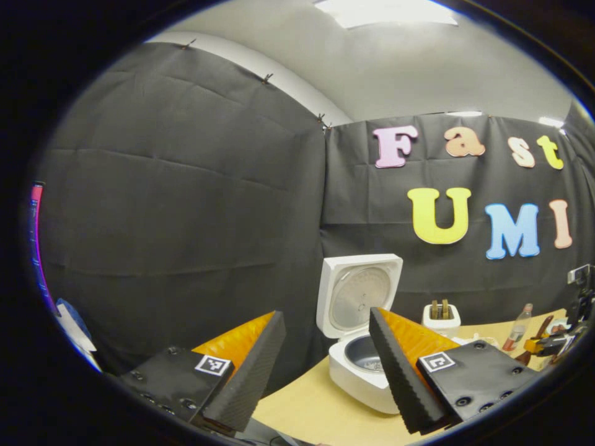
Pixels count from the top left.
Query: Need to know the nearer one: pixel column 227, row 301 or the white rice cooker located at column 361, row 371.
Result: white rice cooker located at column 361, row 371
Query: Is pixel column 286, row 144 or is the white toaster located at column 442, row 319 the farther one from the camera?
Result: pixel column 286, row 144
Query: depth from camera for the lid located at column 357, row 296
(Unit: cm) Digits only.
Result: 46.4
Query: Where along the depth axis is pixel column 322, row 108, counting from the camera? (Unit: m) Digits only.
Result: 2.370
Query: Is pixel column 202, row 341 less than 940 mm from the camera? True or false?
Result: true
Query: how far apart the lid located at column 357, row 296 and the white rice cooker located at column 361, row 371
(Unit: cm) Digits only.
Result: 22.9
